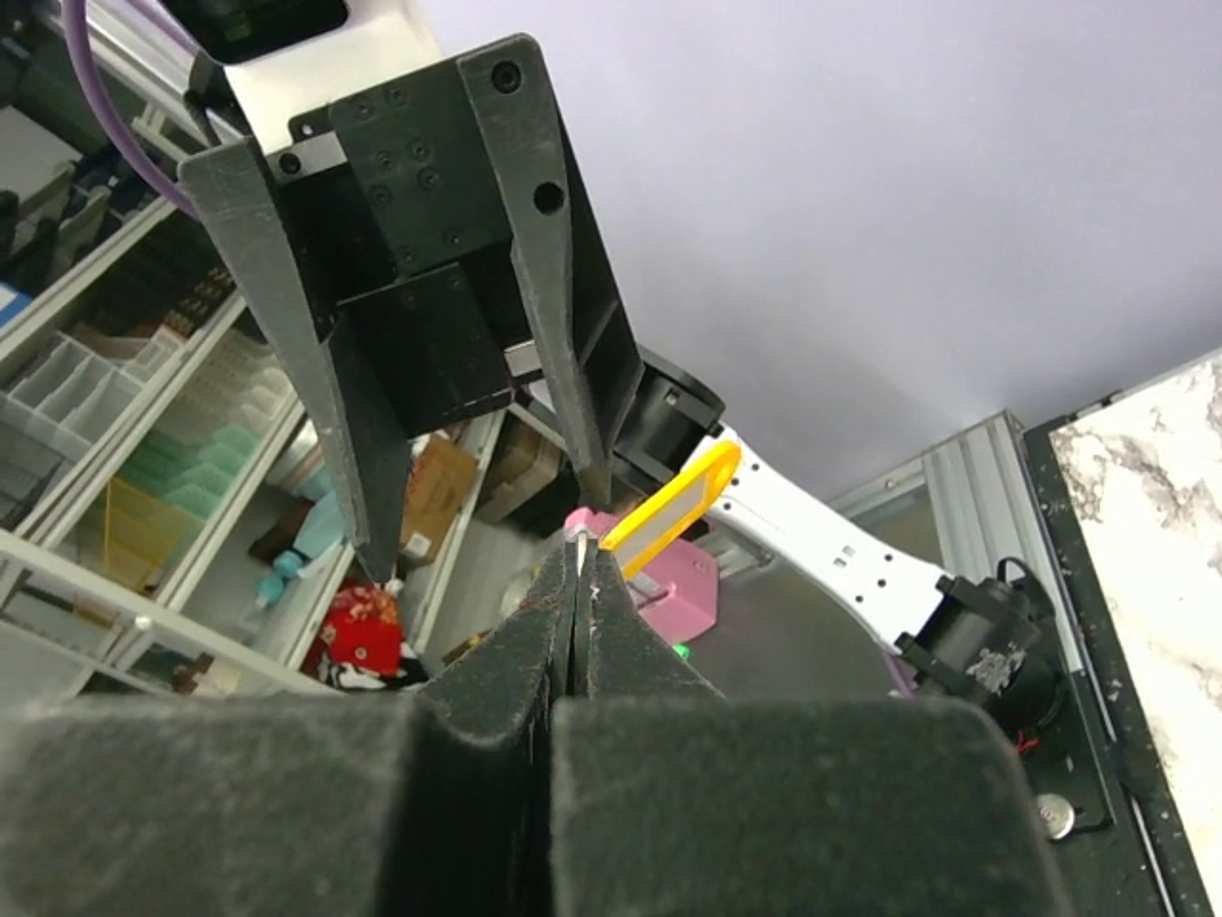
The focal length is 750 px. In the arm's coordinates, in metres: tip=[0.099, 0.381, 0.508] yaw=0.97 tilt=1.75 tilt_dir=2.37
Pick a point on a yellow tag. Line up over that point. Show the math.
Yellow tag: pixel (663, 516)
Spot straight below the gripper: below the picture
Error right in the picture ≈ 0.011 m
Error up in the picture ≈ 0.015 m
Picture right, in the arm's axes = (cos(yaw), sin(yaw)) = (cos(0.97), sin(0.97)) = (0.565, 0.825)
Picture up, in the arm's axes = (-sin(yaw), cos(yaw)) = (-0.825, 0.565)
Move = error right * picture right + error up * picture up = 0.011 * (0.565, 0.825) + 0.015 * (-0.825, 0.565) = (-0.006, 0.018) m
New position = tip + move = (0.099, 0.381) + (-0.006, 0.018) = (0.093, 0.399) m
Distance to move = sqrt((-0.006)^2 + 0.018^2) = 0.019 m
Lined up to begin with (within 0.02 m)? 0.019 < 0.02, so yes
